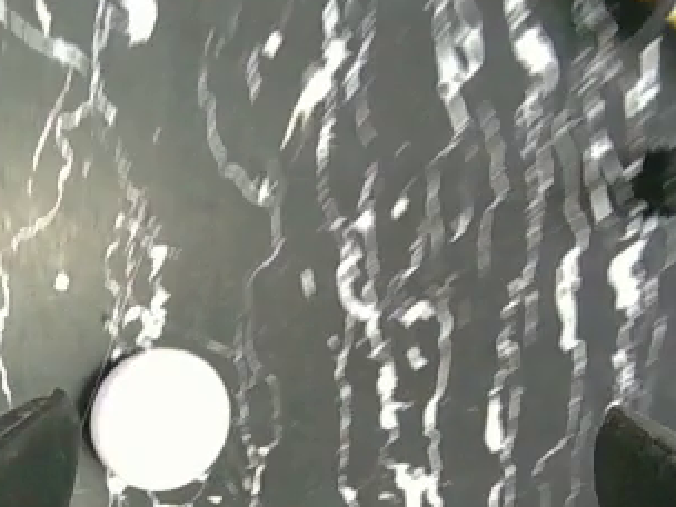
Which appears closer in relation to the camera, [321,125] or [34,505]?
[34,505]

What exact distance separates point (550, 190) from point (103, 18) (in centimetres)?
24.4

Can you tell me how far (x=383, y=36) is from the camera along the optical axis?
1.261 feet

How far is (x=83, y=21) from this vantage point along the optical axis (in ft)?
0.995

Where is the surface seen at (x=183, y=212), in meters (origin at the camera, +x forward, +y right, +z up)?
(0.324, -0.057, 0.015)

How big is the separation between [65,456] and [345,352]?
0.231 meters

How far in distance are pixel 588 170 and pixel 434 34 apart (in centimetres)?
12.5

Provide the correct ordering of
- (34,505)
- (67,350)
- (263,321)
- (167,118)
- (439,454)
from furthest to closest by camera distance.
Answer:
(439,454) → (263,321) → (167,118) → (67,350) → (34,505)

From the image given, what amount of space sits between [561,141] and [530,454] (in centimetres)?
16.3

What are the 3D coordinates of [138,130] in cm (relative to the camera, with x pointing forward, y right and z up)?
(31.4, -7.1, 4.4)

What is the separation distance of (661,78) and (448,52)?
174 millimetres

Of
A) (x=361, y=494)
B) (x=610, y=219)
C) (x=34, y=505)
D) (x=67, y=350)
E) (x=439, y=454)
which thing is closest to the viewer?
(x=34, y=505)

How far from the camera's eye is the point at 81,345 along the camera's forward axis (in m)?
0.300

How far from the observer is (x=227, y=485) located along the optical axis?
33.3 centimetres

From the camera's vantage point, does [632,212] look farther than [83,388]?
Yes

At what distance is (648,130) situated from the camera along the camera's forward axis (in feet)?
1.658

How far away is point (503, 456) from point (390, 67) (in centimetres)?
19.6

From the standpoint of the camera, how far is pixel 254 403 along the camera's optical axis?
341 millimetres

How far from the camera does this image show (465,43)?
415 mm

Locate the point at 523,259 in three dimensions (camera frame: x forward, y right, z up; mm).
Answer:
(439, 93, -3)

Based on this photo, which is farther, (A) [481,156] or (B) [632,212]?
(B) [632,212]

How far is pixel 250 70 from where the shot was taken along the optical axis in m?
0.344

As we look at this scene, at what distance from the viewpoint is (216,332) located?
0.332 meters
